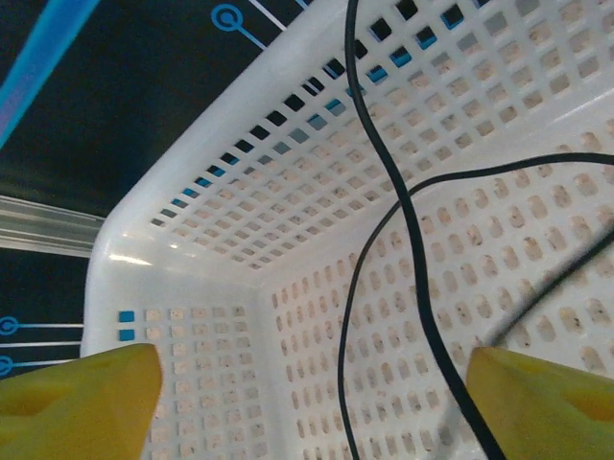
What's the camera's distance to pixel 177,360? Roughly is fine.
Answer: Roughly 21 centimetres.
Is pixel 217,435 in excess of 26 centimetres from the lens?
Answer: No.
I'm checking: pixel 157,330 further than 40 centimetres from the camera?
Answer: No.
I'm wondering how far pixel 217,435 is from pixel 157,330. Roughly is fine.
Answer: Roughly 7 centimetres.
is pixel 219,412 more distant from the lens than pixel 582,195
Answer: Yes.
I'm trying to tell which is farther from the camera, pixel 555,44 or pixel 18,275.
Answer: Pixel 18,275.
